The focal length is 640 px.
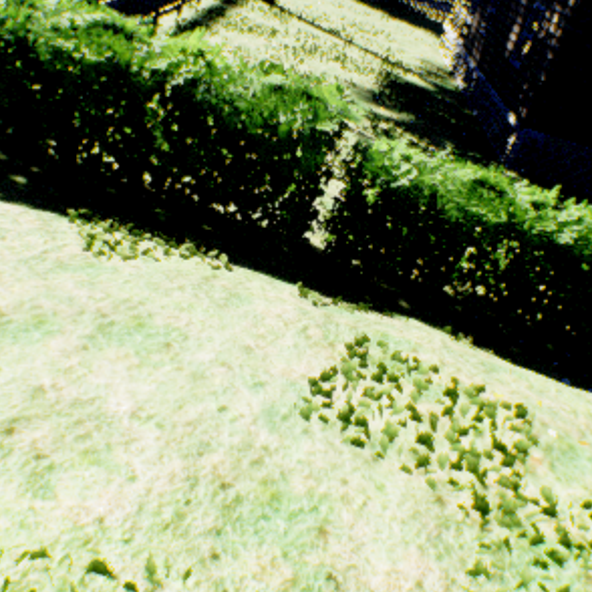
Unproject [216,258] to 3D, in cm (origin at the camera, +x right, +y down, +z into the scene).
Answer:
(-91, -46, 745)

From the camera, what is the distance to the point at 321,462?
400 centimetres

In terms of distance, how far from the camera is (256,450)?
13.0ft

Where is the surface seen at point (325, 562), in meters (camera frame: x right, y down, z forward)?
(0.15, 1.31, 3.36)

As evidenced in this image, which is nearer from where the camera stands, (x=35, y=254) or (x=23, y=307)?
(x=23, y=307)

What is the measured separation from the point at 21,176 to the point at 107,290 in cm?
379

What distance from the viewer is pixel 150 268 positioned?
6.30 metres

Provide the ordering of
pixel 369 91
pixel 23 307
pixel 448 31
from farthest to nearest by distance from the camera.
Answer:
pixel 448 31 > pixel 369 91 > pixel 23 307

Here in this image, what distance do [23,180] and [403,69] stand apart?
16.4 metres

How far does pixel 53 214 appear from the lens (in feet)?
24.1

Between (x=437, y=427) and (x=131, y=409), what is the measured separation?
2101 millimetres

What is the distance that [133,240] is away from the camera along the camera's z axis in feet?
22.9

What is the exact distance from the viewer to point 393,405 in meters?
4.69

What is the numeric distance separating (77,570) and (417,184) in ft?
19.1

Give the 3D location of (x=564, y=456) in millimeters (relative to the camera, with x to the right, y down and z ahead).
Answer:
(1945, 1129, 4766)

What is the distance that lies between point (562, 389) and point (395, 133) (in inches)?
390

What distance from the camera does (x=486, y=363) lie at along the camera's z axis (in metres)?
6.04

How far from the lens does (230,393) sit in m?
4.43

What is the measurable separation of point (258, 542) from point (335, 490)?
2.02ft

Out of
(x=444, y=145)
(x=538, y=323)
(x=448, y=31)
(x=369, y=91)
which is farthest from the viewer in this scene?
(x=448, y=31)

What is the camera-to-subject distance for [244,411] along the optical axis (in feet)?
14.0

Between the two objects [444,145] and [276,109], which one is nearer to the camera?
[276,109]

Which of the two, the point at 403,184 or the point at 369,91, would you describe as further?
the point at 369,91
